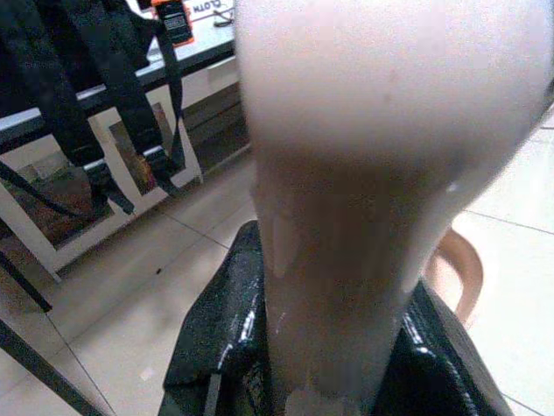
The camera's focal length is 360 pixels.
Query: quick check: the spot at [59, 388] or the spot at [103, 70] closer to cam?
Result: the spot at [103, 70]
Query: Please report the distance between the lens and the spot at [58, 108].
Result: Looks like 0.429 metres.
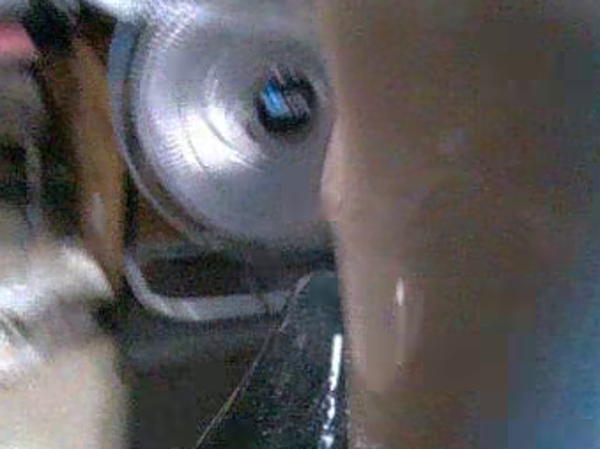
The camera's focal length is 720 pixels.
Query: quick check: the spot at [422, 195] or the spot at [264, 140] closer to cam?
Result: the spot at [422, 195]
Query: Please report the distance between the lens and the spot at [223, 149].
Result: Looks like 0.963 metres.
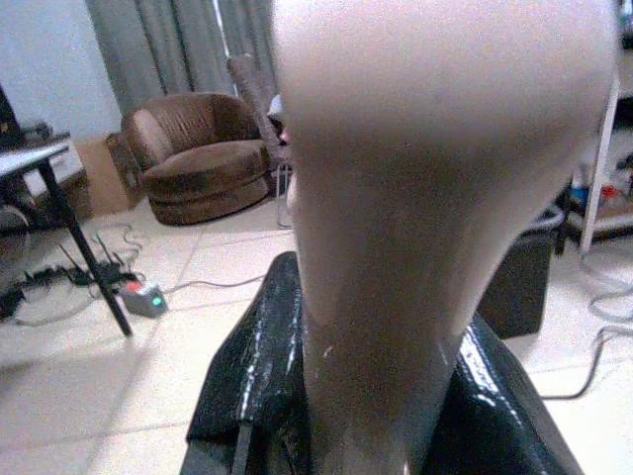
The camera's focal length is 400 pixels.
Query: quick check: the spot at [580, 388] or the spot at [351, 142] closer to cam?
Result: the spot at [351, 142]
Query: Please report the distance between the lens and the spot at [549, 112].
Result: Looks like 0.055 metres.
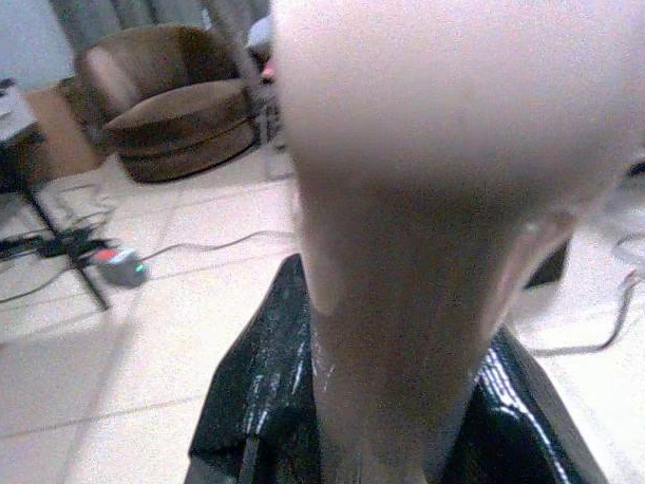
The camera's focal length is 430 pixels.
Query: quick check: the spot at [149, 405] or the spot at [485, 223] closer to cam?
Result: the spot at [485, 223]
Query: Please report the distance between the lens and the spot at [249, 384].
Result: Looks like 0.059 metres.
